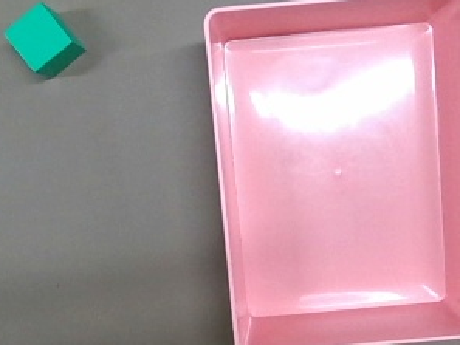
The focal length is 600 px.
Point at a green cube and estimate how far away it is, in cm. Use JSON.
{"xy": [41, 39], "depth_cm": 58.0}
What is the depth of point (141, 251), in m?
0.658
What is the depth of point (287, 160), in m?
0.642
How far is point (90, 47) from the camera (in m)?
0.626
